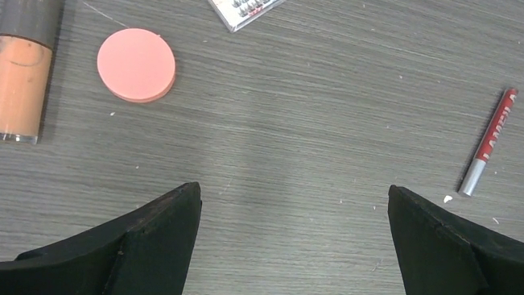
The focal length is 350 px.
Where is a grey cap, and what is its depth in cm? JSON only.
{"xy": [32, 6], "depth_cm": 23.5}
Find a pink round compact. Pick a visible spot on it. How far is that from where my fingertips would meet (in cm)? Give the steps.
Where the fingertips would meet: at (293, 194), depth ≈ 14.9 cm
Pink round compact: at (137, 63), depth ≈ 26.1 cm
Ahead = object depth - fingertip depth = 26.1 - 14.9 = 11.2 cm
Right of the fingertips ≈ -12.0 cm
Down from the fingertips ≈ -8.5 cm
Distance = sqrt(ahead^2 + right^2 + down^2) = sqrt(11.2^2 + (-12.0)^2 + (-8.5)^2) = 18.5 cm
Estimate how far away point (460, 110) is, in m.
0.36
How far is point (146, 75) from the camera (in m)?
0.26
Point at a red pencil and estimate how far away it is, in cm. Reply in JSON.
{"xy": [471, 180], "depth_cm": 34.7}
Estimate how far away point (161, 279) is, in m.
0.11
